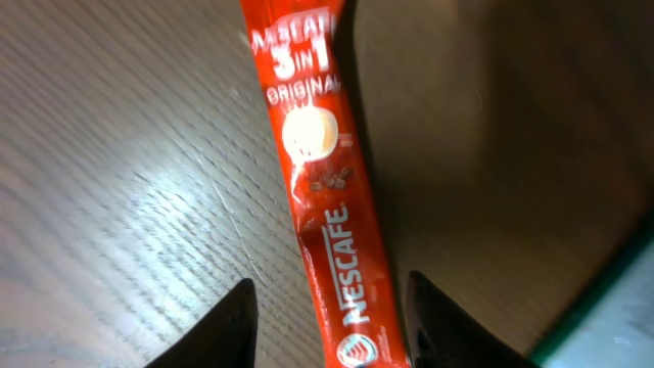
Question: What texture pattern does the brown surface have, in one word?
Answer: Woodgrain

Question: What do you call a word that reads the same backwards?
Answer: A palindrome

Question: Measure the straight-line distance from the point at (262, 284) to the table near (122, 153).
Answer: Looks like 7.2 centimetres.

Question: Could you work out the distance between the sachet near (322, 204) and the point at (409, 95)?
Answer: ~5.1 centimetres

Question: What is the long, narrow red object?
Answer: A coffee sachet

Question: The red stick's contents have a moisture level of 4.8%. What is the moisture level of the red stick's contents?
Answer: The moisture level of its contents is 4.8%.

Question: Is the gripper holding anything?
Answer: No, its jaws are open around an item

